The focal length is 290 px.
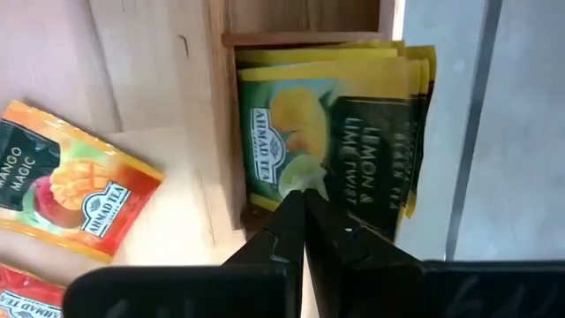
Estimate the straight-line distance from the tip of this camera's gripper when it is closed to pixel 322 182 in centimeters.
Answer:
1.0

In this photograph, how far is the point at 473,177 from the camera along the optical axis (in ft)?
4.54

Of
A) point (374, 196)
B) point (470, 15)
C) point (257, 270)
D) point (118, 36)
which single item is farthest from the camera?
point (470, 15)

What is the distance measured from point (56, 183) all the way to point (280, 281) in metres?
0.16

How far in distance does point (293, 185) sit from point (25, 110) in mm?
131

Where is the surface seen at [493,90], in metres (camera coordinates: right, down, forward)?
(0.930, -0.290, 1.250)

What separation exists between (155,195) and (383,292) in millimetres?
151

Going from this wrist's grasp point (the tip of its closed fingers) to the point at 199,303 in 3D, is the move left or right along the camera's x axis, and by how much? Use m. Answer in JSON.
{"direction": "left", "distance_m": 0.021}

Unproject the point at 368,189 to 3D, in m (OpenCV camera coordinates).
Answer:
(0.032, 0.012, 0.105)

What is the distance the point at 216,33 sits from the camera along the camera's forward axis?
0.354 ft

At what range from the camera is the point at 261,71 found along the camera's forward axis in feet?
0.37

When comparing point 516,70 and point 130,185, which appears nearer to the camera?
point 130,185

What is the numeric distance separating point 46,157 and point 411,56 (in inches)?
6.72

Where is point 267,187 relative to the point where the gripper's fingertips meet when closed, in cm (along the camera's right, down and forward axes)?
(-1.6, -0.5, 1.4)

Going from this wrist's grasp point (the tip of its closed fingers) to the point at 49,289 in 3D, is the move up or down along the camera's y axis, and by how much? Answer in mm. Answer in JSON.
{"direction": "down", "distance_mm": 56}

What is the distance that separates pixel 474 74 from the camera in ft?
4.00

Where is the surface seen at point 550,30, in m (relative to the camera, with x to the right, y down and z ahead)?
(1.158, -0.542, 1.227)

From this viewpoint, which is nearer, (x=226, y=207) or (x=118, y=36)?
(x=118, y=36)

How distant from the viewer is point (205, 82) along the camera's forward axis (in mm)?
156

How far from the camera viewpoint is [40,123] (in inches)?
5.39

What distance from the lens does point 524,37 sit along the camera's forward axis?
1208mm

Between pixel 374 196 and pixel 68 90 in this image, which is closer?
pixel 374 196

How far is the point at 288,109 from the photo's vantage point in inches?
4.39

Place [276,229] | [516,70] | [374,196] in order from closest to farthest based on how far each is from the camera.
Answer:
[276,229], [374,196], [516,70]

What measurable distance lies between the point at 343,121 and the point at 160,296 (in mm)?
85

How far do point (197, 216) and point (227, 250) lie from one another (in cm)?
3.3

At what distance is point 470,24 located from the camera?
3.770 ft
